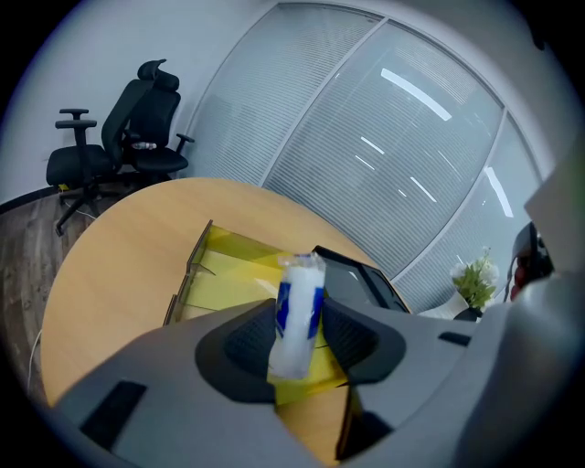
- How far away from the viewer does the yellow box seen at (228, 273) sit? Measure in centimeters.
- Approximately 18.7 centimeters.
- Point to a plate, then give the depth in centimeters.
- The camera can't see the plate from here.
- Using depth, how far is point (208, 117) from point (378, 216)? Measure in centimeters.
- Approximately 154.5 centimeters.
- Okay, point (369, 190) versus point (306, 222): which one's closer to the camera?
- Point (306, 222).
